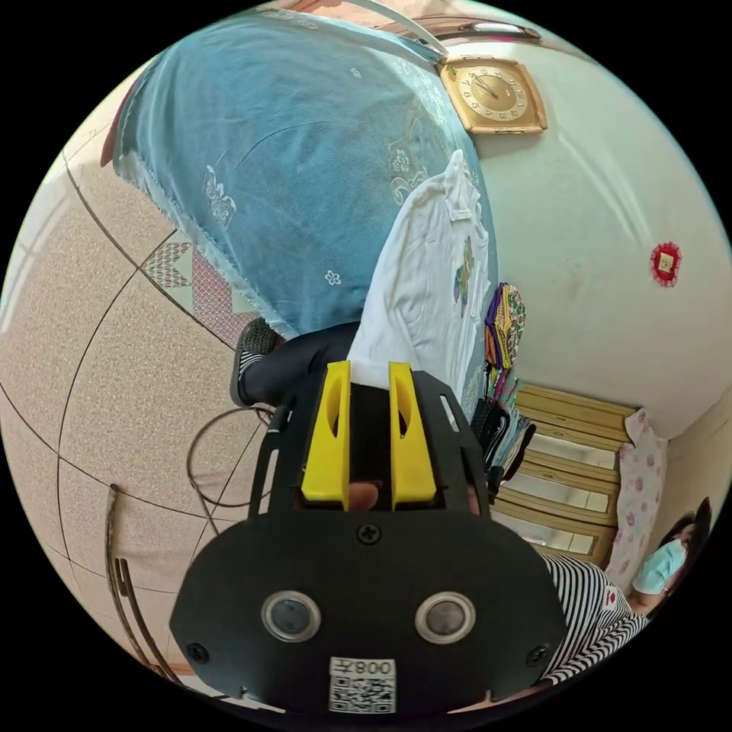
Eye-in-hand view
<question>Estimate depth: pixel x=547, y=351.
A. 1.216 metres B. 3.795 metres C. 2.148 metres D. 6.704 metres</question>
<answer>A.</answer>
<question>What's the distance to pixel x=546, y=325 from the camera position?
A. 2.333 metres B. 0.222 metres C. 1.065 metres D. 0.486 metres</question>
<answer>C.</answer>
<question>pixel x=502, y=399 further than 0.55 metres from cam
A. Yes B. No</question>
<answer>A.</answer>
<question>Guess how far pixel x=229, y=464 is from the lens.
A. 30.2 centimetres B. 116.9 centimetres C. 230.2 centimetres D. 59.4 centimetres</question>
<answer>D.</answer>
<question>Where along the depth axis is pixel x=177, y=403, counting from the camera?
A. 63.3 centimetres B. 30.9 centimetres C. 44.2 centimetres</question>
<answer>C.</answer>
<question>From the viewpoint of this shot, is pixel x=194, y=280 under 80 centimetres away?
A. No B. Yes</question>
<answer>B.</answer>
